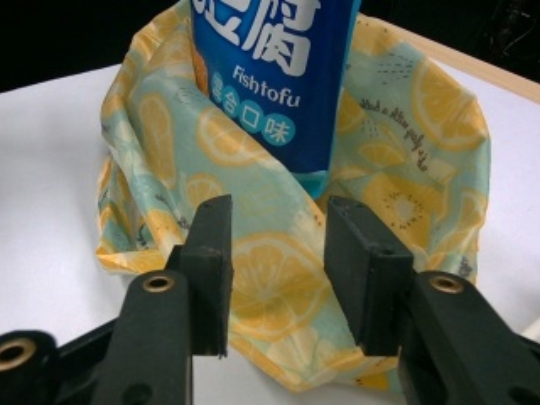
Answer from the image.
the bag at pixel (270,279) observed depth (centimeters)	16
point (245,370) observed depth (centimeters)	19
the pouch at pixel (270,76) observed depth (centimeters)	15
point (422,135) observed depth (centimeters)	18
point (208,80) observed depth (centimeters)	19
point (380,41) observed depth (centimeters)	18
